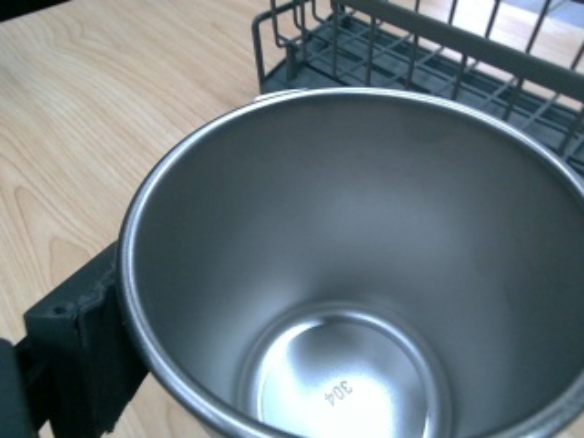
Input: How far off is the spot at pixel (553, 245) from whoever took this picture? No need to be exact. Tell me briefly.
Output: The spot at pixel (553, 245) sits 8 centimeters from the camera.
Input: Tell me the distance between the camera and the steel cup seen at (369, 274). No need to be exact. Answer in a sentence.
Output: The image puts the steel cup seen at (369, 274) at a depth of 12 centimeters.
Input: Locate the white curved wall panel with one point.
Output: The camera can't see the white curved wall panel from here.
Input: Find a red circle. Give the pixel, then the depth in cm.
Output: I can't tell, because I don't see any red circle.
